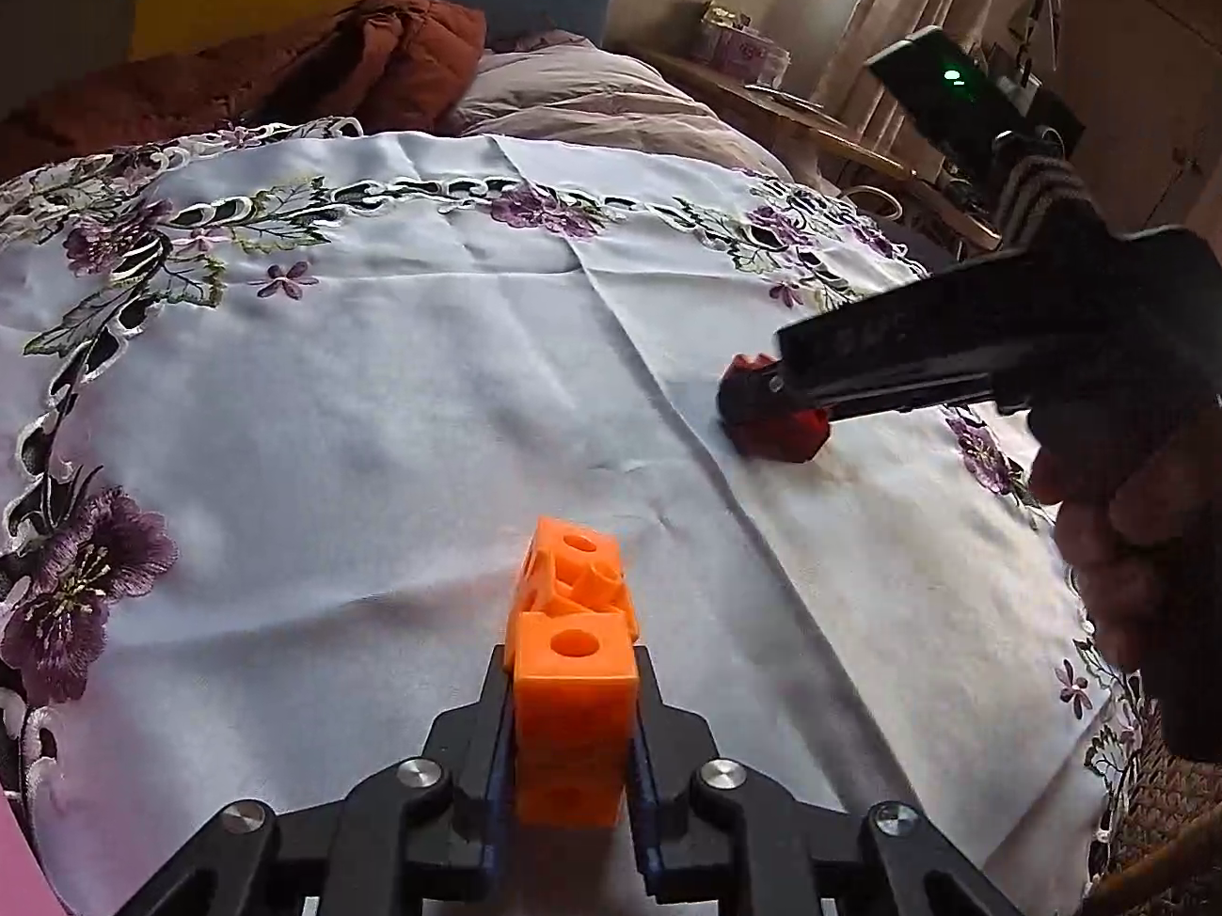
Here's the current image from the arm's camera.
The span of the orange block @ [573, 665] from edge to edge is 2.0 centimeters.
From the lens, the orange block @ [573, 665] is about 9.1 centimeters away.
